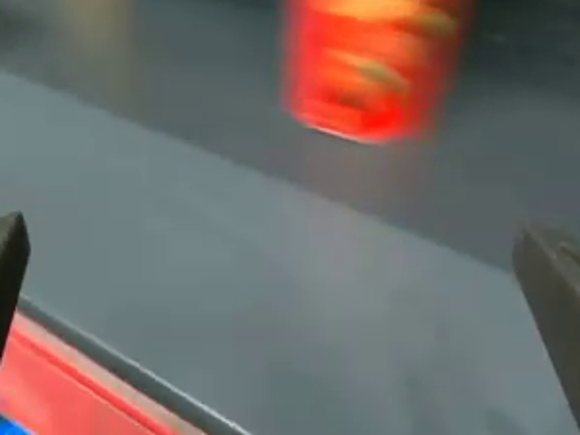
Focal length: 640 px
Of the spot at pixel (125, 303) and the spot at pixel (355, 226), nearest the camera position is the spot at pixel (125, 303).
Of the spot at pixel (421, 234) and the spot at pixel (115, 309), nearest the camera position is the spot at pixel (115, 309).
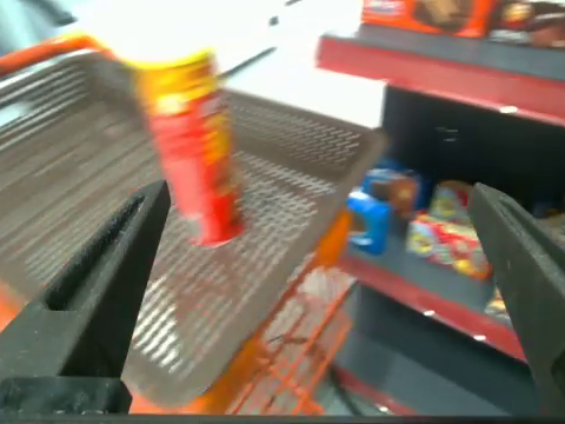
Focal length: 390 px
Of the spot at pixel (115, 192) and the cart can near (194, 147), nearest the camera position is the cart can near (194, 147).
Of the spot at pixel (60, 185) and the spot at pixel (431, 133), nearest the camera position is the spot at pixel (60, 185).
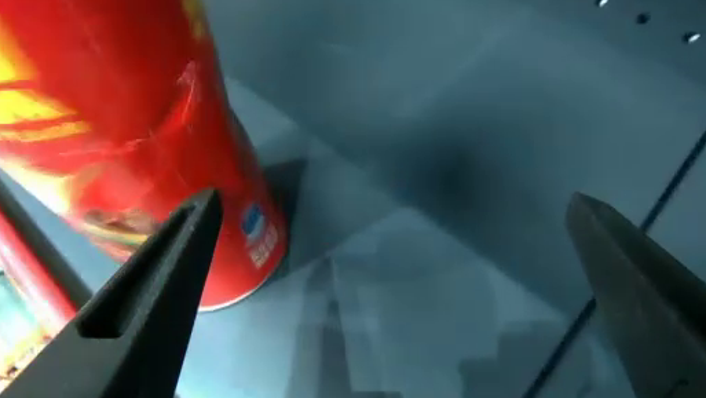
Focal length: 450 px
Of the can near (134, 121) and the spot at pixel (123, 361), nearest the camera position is the spot at pixel (123, 361).
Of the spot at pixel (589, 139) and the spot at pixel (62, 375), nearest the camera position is the spot at pixel (62, 375).
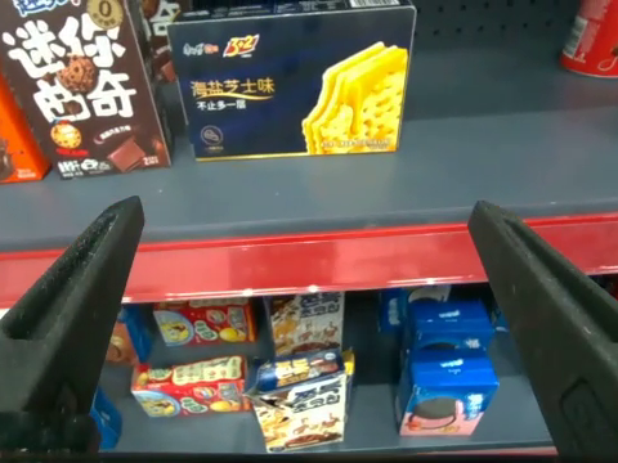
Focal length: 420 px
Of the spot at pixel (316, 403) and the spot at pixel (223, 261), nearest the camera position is the spot at pixel (223, 261).
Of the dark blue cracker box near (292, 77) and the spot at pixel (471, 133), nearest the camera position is the dark blue cracker box near (292, 77).
